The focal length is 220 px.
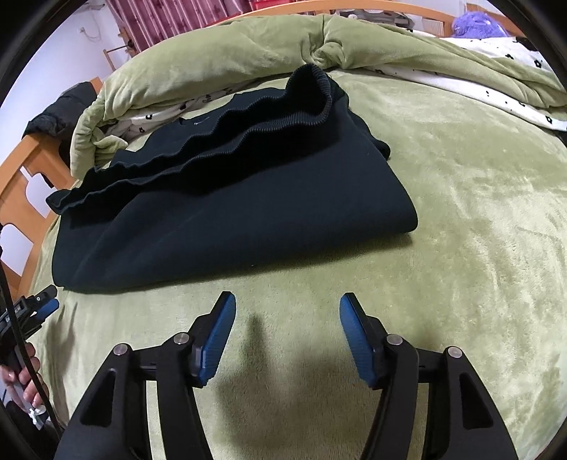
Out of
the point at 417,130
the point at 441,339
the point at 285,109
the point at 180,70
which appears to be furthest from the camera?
the point at 180,70

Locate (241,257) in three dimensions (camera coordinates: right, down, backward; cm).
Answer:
(-3.4, 1.1, -15.5)

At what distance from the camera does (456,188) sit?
0.157 m

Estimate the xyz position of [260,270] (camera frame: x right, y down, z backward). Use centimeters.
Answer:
(-2.0, 2.2, -16.2)

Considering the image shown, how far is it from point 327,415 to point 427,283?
106 mm

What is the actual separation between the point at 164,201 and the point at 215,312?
0.487ft

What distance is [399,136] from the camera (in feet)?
0.711

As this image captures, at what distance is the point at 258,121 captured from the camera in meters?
0.156

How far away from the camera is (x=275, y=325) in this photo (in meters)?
0.137

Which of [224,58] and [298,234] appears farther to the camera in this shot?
[224,58]

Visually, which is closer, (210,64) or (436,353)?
(436,353)

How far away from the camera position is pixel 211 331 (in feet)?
0.267

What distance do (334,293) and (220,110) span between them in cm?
43.8

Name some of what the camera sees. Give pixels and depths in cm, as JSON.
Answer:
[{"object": "ribbed hem", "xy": [255, 130], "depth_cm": 15.0}]

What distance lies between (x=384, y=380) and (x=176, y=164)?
0.225 metres

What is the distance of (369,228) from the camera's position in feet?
0.445

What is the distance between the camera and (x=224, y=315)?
0.096 meters

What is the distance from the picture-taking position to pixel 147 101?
405 mm
